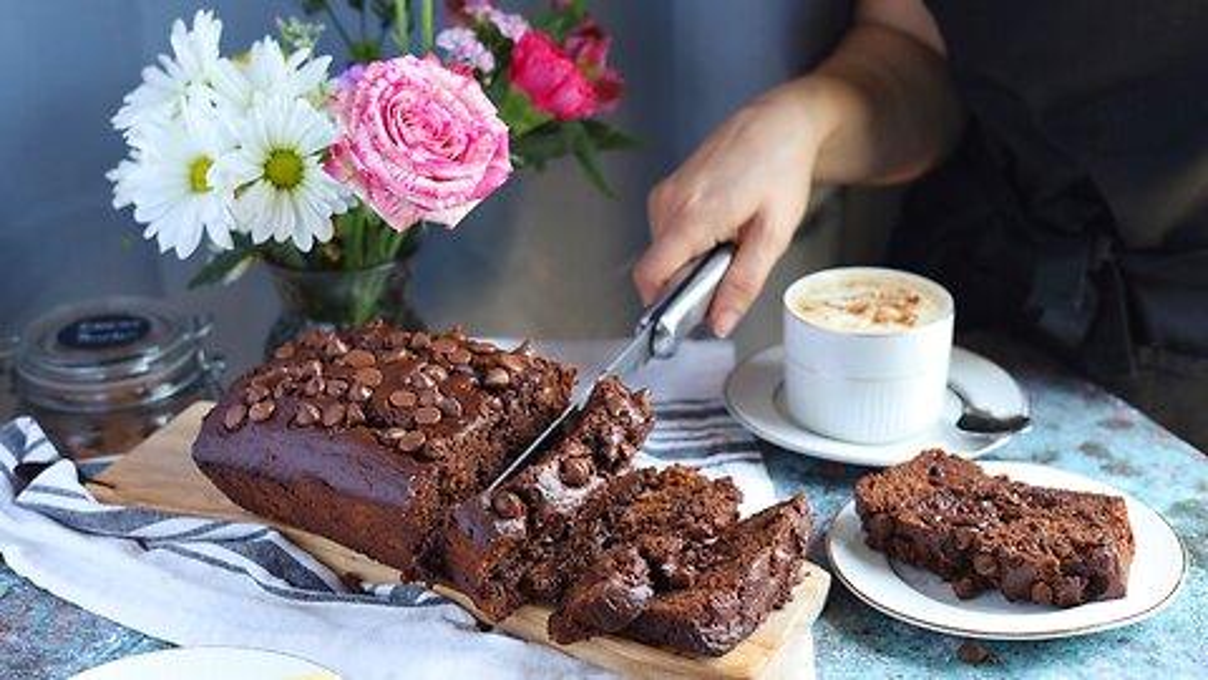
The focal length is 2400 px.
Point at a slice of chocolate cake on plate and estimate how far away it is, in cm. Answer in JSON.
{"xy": [997, 532], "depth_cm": 106.0}
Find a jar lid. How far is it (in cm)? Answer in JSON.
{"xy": [109, 353], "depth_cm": 126.4}
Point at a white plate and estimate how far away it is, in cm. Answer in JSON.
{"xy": [995, 608], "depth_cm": 105.0}
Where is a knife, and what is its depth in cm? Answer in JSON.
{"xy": [648, 336], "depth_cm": 118.5}
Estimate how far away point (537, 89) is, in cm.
121.5
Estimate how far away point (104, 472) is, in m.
1.187
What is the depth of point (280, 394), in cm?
111.2
